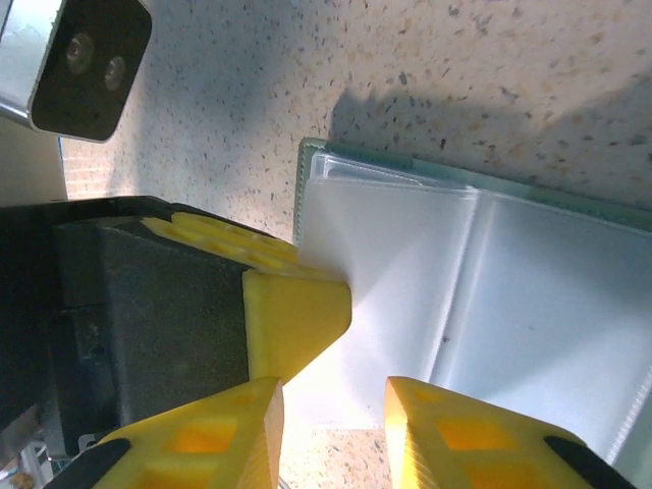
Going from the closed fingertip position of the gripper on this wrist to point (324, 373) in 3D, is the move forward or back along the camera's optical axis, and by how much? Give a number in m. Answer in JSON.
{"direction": "forward", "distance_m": 0.058}

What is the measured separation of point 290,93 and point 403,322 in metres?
0.120

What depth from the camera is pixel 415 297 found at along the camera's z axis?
0.144 m

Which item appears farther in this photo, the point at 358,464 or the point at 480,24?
the point at 358,464

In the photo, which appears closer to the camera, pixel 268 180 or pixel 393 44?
pixel 393 44

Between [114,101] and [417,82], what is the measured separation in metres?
0.102

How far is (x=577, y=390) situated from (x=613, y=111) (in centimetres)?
7.9

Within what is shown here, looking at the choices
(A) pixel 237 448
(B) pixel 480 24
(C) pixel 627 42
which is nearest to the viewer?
(A) pixel 237 448

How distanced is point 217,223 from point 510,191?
0.100m

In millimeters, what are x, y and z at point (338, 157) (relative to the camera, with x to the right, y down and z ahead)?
(5, -37, 164)

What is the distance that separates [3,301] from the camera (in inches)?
3.21

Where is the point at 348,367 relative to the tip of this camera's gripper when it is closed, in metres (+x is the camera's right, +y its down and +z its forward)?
(0.007, 0.010, 0.057)

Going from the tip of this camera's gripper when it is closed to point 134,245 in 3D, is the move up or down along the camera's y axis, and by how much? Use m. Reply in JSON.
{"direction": "up", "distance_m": 0.035}

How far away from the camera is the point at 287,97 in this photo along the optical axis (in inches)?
7.58

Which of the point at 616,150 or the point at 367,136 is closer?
the point at 616,150

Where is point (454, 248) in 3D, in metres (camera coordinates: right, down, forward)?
(0.043, 0.000, 0.136)

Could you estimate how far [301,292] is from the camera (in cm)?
10.0

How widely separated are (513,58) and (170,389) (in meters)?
0.133

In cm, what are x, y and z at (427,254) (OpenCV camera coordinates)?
(3.5, 0.2, 13.9)

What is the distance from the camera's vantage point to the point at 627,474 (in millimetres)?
111

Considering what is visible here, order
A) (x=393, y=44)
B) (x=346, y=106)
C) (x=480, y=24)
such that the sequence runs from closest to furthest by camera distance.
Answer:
(x=480, y=24), (x=393, y=44), (x=346, y=106)

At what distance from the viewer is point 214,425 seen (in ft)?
0.231

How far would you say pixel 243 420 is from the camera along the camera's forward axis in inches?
2.74

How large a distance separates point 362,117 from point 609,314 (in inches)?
4.34

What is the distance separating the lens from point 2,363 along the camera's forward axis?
0.082 m

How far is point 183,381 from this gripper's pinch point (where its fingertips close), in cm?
3.6

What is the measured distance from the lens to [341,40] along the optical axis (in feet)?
0.535
